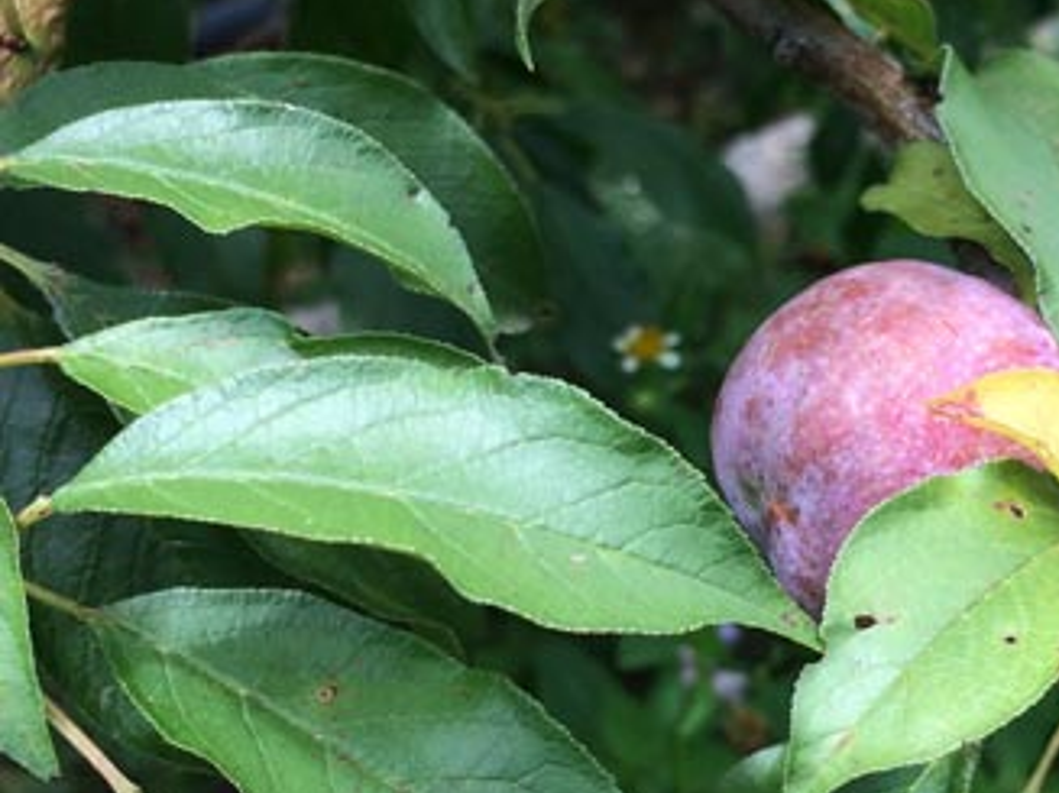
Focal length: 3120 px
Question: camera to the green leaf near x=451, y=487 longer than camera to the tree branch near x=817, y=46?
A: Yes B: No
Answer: B: No

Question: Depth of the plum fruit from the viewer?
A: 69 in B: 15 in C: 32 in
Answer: B: 15 in

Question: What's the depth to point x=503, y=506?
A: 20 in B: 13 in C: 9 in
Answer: B: 13 in

